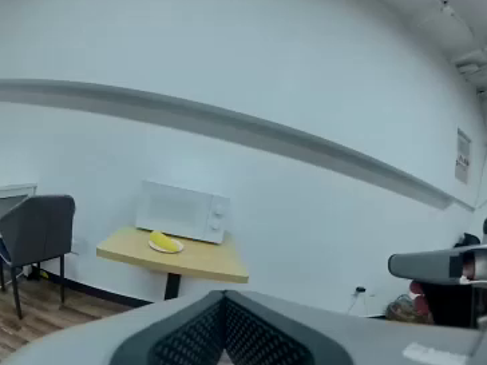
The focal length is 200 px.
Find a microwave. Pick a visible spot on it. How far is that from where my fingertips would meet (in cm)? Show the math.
Where the fingertips would meet: pixel (230, 288), depth: about 11.0 cm
Microwave: pixel (174, 210), depth: about 98.7 cm
Ahead = object depth - fingertip depth = 98.7 - 11.0 = 87.7 cm
Right of the fingertips: about -21.8 cm
Down from the fingertips: about 2.0 cm
Distance = sqrt(ahead^2 + right^2 + down^2) = sqrt(87.7^2 + (-21.8)^2 + 2.0^2) = 90.4 cm
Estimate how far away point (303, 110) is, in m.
1.134
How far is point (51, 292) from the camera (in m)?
1.218
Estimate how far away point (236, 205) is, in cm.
132.9
